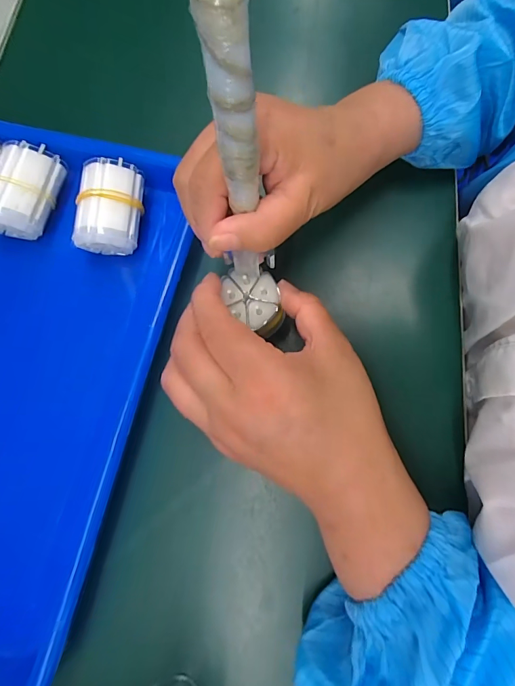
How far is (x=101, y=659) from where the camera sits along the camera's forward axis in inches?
11.39

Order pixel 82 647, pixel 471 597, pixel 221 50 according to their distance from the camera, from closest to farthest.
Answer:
1. pixel 221 50
2. pixel 471 597
3. pixel 82 647

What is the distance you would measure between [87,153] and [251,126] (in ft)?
0.65

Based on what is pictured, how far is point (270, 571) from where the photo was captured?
0.914ft

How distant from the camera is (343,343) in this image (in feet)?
0.72

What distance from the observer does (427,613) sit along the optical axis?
19.2 cm

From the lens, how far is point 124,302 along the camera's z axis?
0.31 m

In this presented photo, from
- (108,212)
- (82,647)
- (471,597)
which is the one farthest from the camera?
(82,647)

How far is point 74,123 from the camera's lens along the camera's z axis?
53.4 centimetres

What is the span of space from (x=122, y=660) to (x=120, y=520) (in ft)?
0.23

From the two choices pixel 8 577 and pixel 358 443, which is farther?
pixel 8 577

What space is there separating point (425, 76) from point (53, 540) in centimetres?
37.0

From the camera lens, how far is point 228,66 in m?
0.12

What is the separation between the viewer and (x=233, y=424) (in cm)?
20.4

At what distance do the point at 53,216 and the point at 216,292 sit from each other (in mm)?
171

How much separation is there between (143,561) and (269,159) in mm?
255

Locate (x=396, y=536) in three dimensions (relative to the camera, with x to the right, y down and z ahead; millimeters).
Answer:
(70, 89, 203)

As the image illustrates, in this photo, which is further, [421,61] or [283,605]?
[283,605]

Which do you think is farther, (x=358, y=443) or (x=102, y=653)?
(x=102, y=653)

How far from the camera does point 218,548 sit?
0.933 feet

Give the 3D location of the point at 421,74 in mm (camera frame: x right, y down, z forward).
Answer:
(106, -175, 207)

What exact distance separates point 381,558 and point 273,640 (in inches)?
4.52

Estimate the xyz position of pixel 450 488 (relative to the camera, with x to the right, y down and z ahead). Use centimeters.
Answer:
(12.4, 8.7, 25.1)
